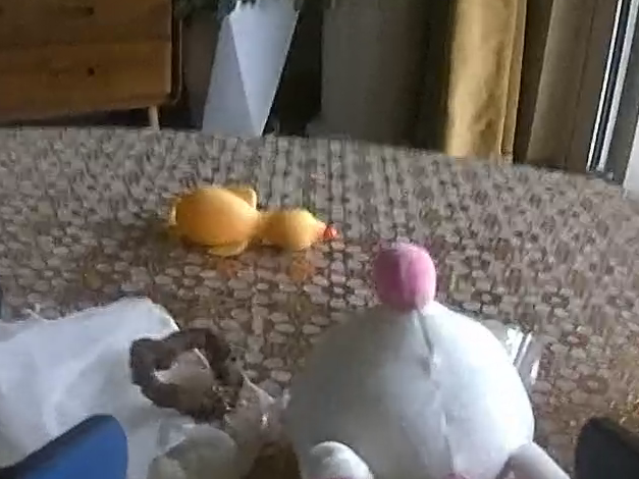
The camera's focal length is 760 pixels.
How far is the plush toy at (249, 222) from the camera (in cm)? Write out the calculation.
True size ≈ 11.3 cm
Opposite edges: (169, 219), (331, 226)
Size in the image = sqrt((331 - 169)^2 + (226 - 219)^2) = 162 px
Distance = focal length * true size / size in the image = 760 * 11.3 / 162 = 53.0 cm
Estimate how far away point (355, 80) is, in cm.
186.9
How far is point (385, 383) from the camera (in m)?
0.29
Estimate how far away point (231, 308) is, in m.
0.45
